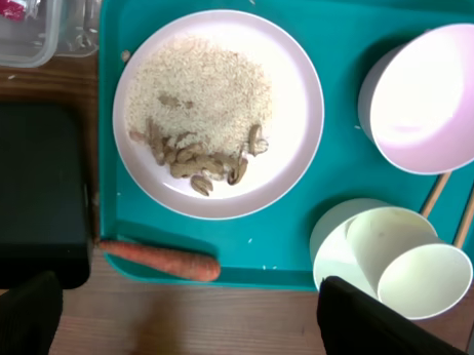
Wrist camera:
what move in the camera's directions, left/right, up/down and forward/back, gets the teal plastic tray at (348, 22) to where the round white plate at (236, 30) is?
Left: 9.8 centimeters / down: 1.1 centimeters / back: 0.8 centimeters
Is the round white plate at (236, 30) over 30 centimeters wide? Return a boolean.
False
